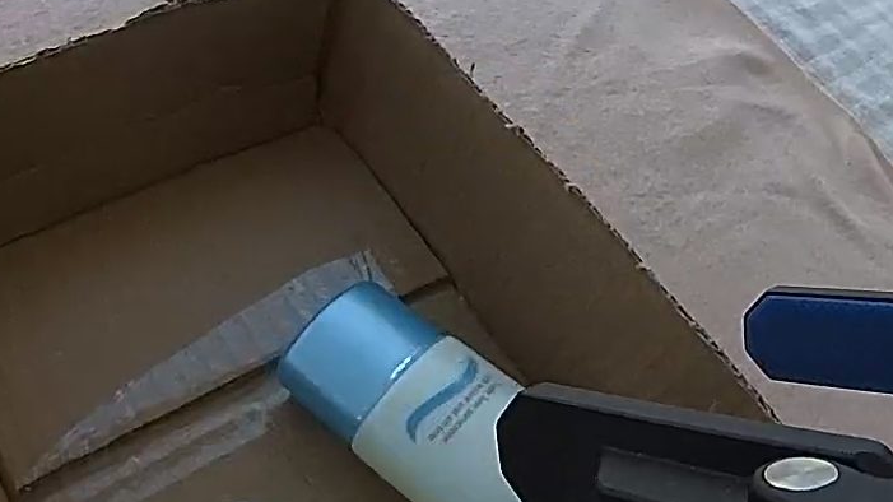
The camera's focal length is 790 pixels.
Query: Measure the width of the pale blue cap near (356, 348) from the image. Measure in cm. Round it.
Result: 4 cm
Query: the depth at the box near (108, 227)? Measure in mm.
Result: 220 mm
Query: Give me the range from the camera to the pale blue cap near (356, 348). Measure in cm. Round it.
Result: 20 cm
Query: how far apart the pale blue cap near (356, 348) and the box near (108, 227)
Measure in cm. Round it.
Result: 10 cm
